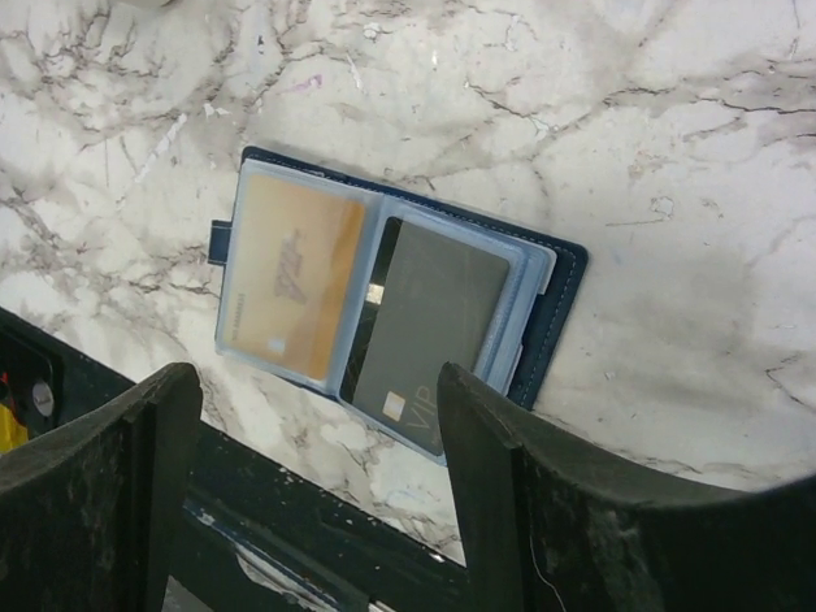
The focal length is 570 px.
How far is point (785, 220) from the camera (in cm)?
16.2
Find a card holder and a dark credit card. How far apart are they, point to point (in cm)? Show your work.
Card holder: pixel (318, 216), depth ≈ 23.8 cm
Dark credit card: pixel (437, 277), depth ≈ 21.6 cm
Gap across the image ≈ 5.3 cm
Depth gap = 23.8 − 21.6 = 2.2 cm
Straight-line distance = √(gap across the image² + depth gap²) = √(5.3² + 2.2²) = 5.7 cm
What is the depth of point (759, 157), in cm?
16.3
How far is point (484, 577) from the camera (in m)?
0.103
